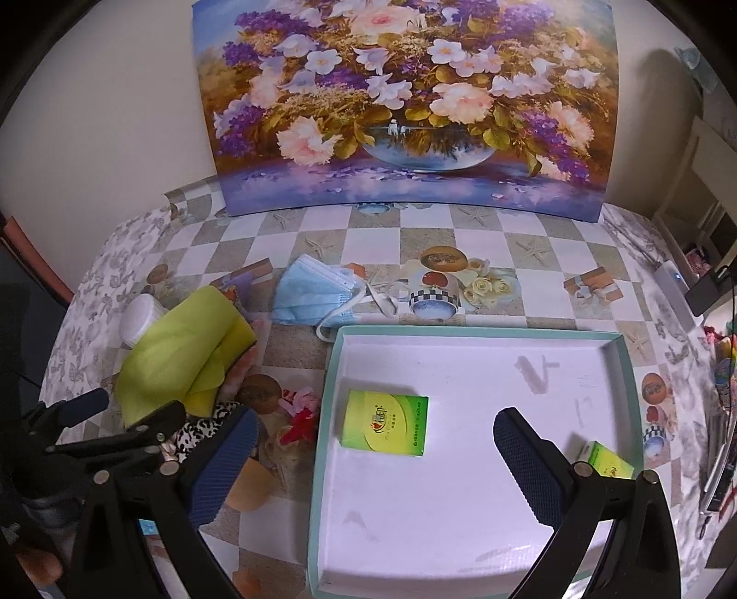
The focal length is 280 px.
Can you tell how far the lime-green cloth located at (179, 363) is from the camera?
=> About 17.9 centimeters.
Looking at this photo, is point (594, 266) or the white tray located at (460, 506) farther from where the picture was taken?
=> Point (594, 266).
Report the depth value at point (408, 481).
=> About 19.9 centimeters.
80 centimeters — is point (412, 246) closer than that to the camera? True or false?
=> True.
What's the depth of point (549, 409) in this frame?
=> About 21.2 centimeters.
